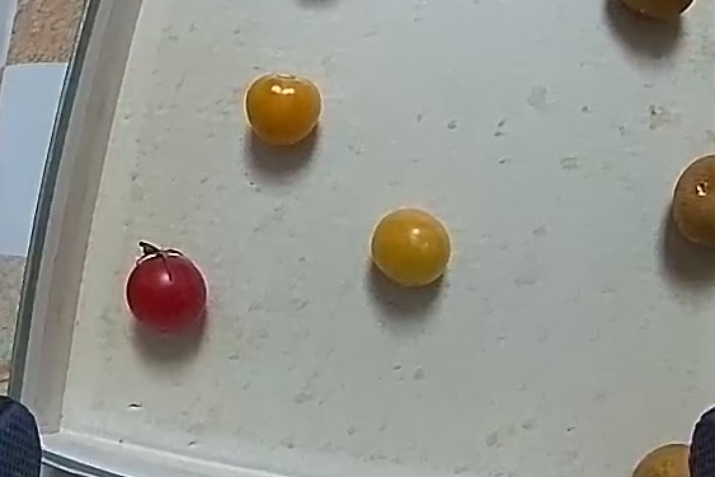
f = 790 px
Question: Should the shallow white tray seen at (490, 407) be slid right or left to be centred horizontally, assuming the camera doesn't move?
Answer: left

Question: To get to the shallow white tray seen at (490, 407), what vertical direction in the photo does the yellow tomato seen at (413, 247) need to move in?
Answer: down

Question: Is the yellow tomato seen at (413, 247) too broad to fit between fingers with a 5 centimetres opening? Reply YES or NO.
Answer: NO

